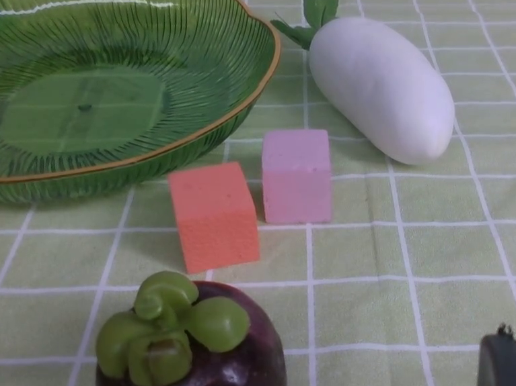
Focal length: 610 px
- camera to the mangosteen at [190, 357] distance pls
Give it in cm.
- About 19.2 cm
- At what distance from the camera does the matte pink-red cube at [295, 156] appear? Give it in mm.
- About 299 mm
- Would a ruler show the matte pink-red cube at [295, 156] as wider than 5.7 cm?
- No
